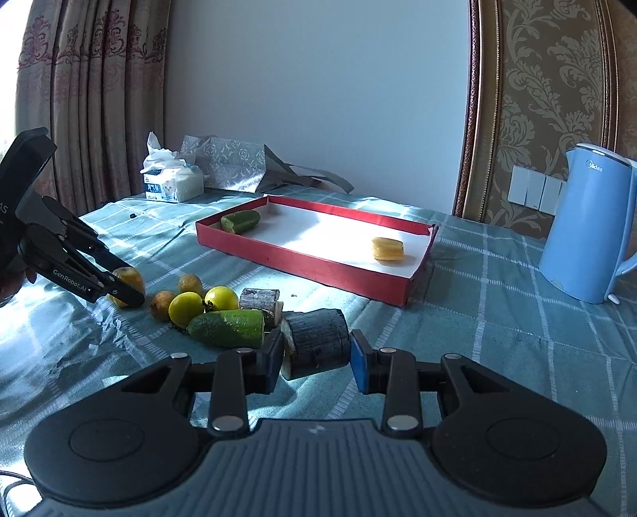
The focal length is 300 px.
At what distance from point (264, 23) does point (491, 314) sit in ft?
3.55

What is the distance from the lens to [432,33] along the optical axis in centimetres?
56.5

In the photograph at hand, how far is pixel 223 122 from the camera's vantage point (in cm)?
101.5

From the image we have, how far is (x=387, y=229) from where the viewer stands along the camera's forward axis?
46.8 cm

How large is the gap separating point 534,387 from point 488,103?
2.012 feet

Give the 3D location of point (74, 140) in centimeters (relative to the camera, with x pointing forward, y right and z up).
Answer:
(77.1, -91.2, 47.0)

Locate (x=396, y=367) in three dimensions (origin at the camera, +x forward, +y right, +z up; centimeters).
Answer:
(8.4, 2.4, -3.1)

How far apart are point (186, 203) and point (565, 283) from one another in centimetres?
75.0

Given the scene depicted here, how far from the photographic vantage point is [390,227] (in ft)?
1.54

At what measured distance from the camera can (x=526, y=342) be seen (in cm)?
24.9

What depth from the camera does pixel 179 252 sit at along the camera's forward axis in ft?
1.32

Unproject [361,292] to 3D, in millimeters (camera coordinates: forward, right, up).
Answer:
(318, 49, -30)

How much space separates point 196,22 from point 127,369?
135.9 cm

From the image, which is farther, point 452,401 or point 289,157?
point 289,157

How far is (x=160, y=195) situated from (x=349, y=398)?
638 millimetres

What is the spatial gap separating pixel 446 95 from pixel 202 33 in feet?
3.29

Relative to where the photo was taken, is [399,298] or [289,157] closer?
[399,298]

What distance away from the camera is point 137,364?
0.694 ft

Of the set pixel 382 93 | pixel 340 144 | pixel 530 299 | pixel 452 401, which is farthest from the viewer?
pixel 340 144

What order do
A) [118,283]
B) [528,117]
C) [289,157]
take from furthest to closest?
[289,157], [528,117], [118,283]

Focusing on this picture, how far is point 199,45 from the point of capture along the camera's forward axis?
921mm

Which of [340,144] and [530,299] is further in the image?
[340,144]

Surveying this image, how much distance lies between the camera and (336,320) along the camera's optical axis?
13.6 centimetres
